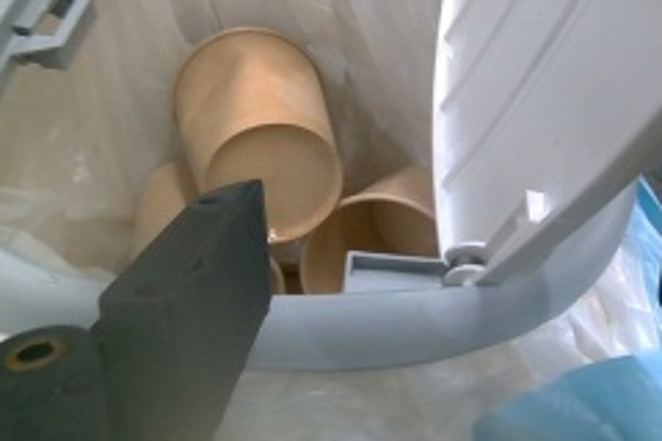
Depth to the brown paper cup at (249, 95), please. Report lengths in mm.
232 millimeters
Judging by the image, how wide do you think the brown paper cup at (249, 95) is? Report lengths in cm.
5.8 centimeters
